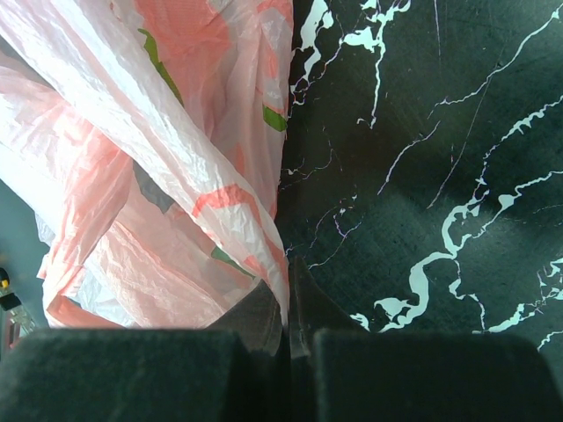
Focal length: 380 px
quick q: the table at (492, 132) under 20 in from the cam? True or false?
true

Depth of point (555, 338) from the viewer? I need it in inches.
roughly 7.5 in

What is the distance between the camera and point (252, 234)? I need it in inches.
roughly 4.5 in

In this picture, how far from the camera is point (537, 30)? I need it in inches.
roughly 6.2 in

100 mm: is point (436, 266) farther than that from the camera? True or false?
true

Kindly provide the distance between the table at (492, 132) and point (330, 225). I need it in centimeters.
roughly 11.1 cm

